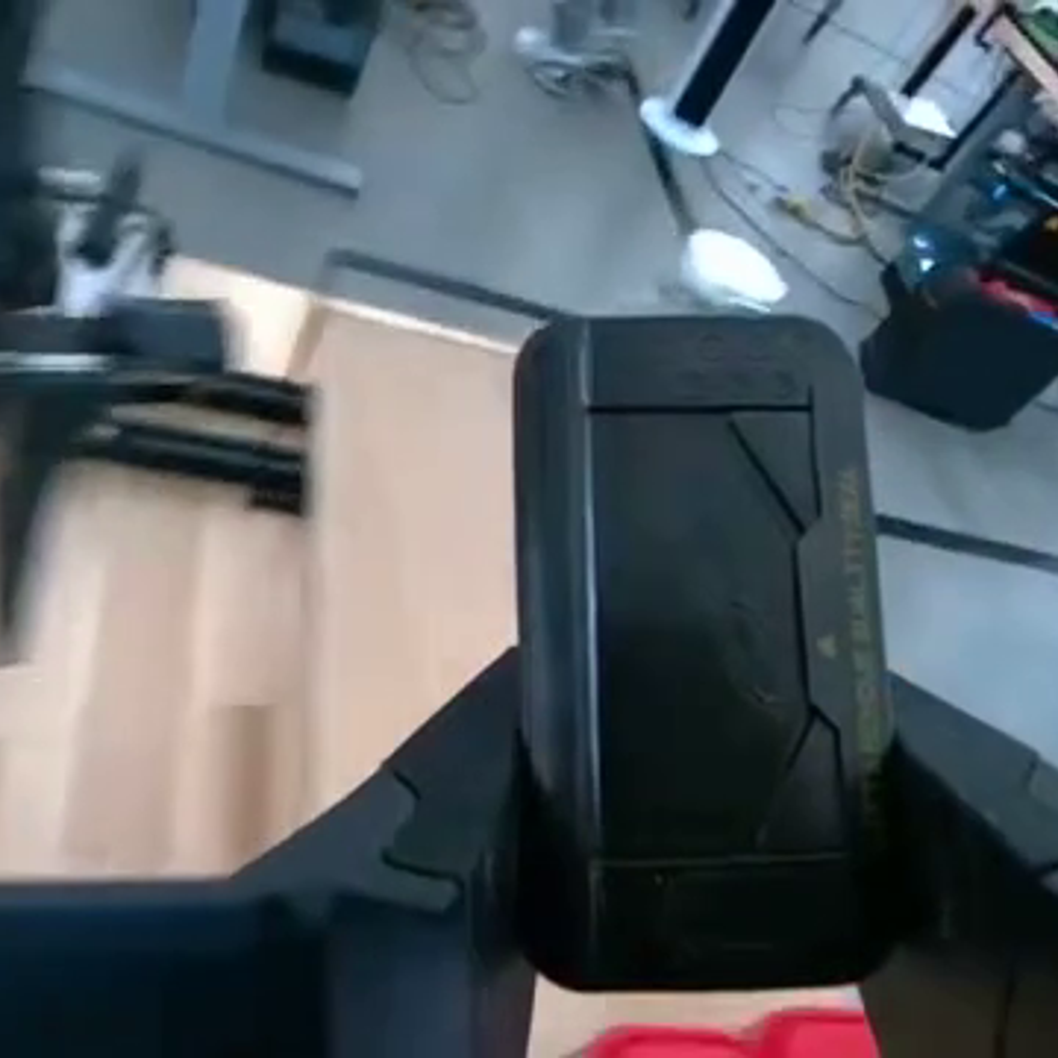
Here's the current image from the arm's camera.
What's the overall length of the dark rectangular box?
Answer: Approximately 0.058 metres
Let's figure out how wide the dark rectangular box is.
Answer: Approximately 0.032 metres
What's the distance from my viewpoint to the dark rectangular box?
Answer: Approximately 0.084 metres
